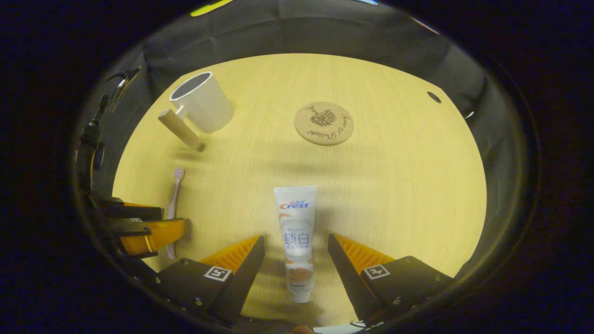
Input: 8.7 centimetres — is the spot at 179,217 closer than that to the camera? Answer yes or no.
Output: No.
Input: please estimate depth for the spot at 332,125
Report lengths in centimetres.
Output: 21.4
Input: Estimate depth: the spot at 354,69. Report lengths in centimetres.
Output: 29.2
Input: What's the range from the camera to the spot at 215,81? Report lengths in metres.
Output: 0.148
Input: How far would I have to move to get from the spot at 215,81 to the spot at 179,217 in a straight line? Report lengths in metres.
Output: 0.235
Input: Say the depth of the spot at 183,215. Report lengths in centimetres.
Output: 16.8
